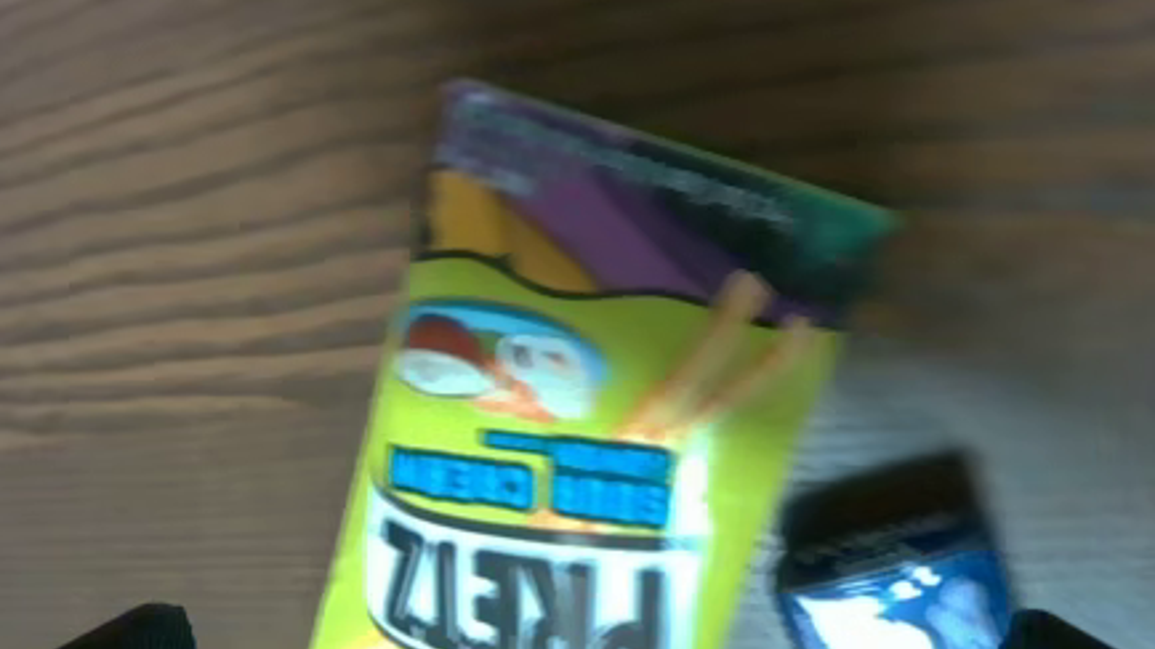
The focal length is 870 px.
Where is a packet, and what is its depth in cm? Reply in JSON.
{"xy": [637, 272], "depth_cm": 14.4}
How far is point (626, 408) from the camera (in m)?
0.147
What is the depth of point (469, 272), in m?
0.152
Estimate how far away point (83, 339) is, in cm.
22.2
